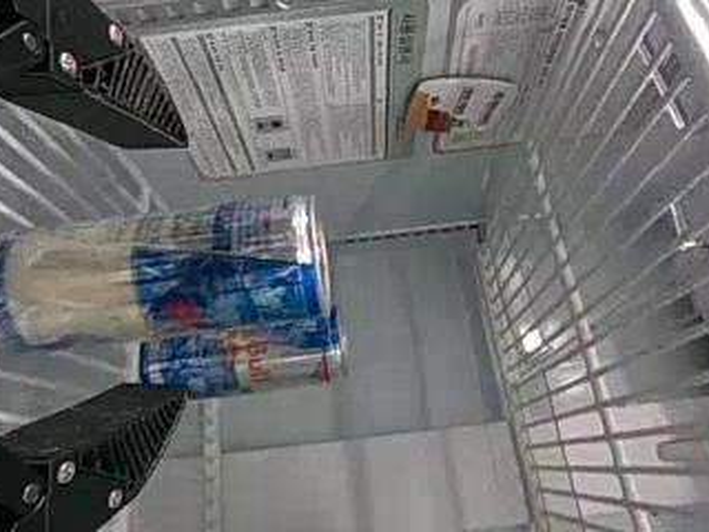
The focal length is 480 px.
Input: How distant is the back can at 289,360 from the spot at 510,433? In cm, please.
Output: About 23.8 cm.
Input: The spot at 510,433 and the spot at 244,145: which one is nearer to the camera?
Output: The spot at 244,145.
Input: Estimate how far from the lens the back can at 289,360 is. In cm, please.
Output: About 30.4 cm.
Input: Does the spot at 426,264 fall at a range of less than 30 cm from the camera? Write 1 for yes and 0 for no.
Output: 0
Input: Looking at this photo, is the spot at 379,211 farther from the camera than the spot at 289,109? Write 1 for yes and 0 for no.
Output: 1
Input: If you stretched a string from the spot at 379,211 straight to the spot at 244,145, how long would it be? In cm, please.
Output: About 15.1 cm.
